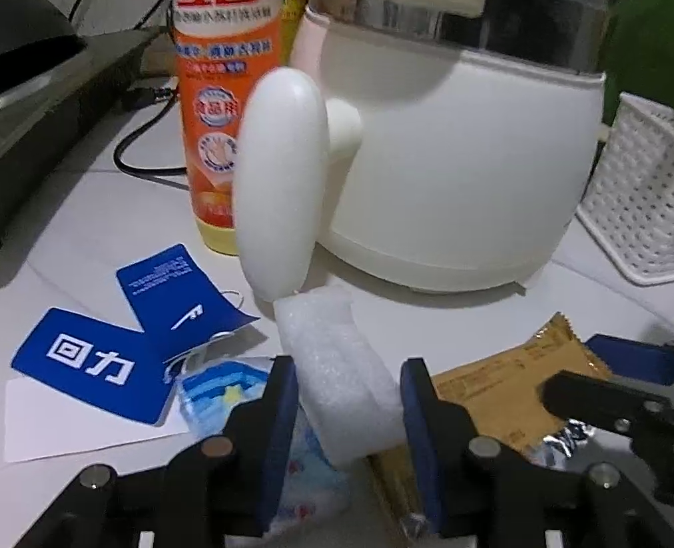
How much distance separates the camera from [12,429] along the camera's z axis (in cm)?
14.3

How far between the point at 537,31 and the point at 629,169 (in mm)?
183

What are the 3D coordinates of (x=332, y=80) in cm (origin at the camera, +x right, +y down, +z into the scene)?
(-0.2, -8.1, 15.8)

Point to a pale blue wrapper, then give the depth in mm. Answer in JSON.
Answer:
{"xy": [219, 396], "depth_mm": 150}

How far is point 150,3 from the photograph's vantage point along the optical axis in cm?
42.2

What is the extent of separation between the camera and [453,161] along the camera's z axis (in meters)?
0.152

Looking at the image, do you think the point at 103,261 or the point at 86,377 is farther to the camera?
the point at 103,261

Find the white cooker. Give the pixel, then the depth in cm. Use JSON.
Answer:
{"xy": [445, 169], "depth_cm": 15.5}

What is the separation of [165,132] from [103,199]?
11.8 centimetres

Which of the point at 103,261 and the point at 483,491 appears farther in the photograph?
the point at 103,261

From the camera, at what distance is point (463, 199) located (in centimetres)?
16.2

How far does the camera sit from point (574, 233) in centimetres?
28.9

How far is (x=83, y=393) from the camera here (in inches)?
6.42

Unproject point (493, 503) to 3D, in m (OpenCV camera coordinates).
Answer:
(0.028, 0.042, 0.062)

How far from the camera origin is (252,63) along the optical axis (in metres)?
0.163

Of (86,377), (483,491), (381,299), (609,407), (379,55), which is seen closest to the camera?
(483,491)

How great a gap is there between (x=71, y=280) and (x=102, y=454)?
119 millimetres

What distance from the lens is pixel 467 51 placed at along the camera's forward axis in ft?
0.422

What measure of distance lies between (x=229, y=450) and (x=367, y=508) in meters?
0.093
